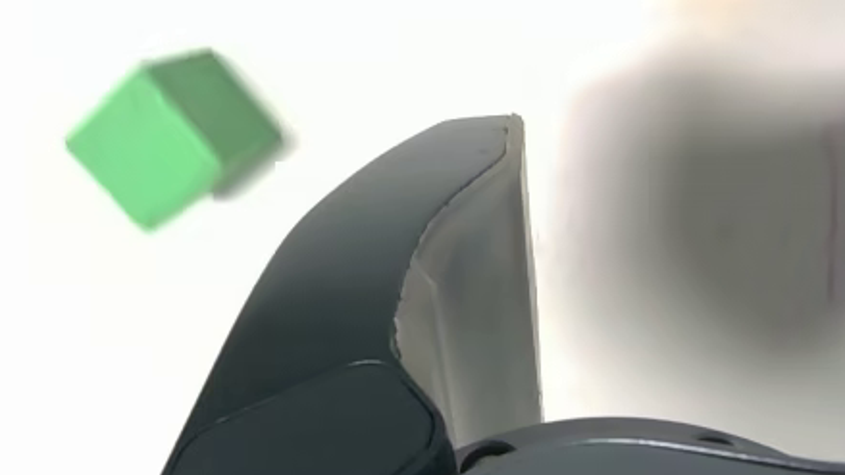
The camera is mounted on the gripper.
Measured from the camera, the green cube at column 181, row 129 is 22.7 centimeters away.
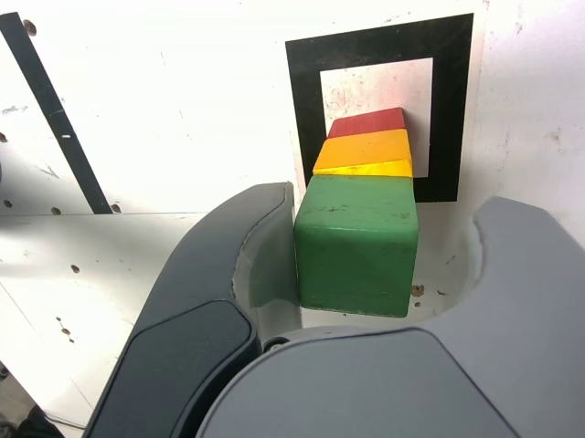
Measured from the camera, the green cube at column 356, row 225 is 11.4 centimeters away.
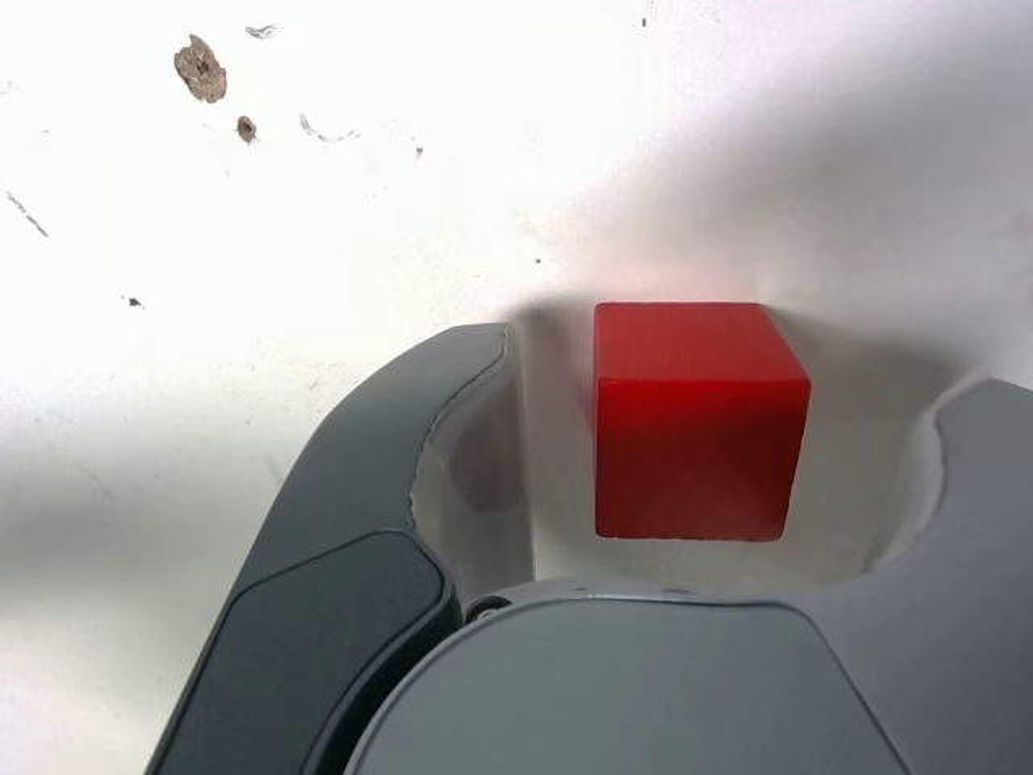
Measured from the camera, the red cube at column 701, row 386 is 11.6 centimeters away.
